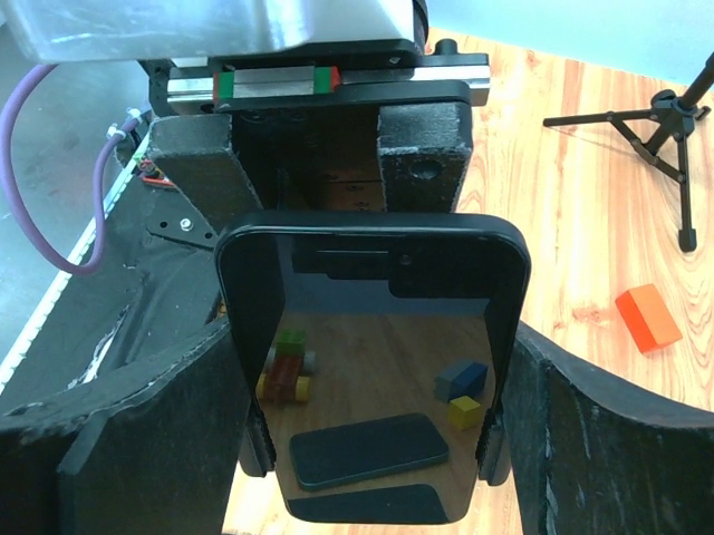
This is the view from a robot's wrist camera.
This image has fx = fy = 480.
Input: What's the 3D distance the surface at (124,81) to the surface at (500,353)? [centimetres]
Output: 51.2
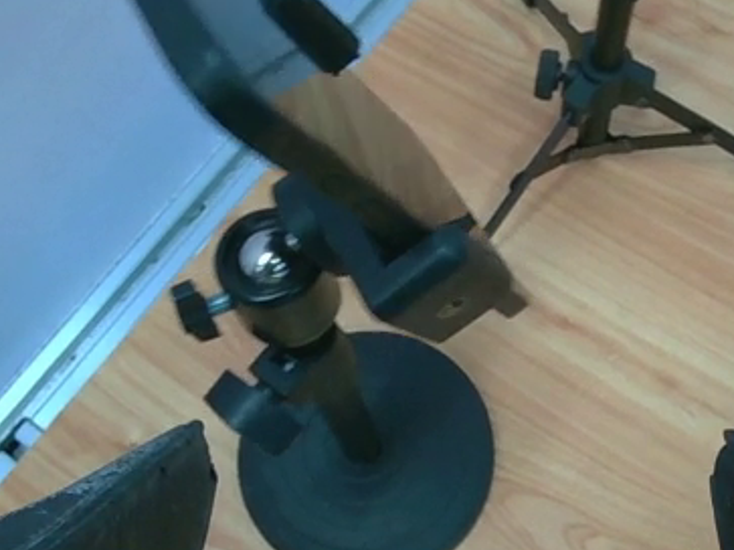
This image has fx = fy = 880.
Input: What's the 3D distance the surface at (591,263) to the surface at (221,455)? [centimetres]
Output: 19.4
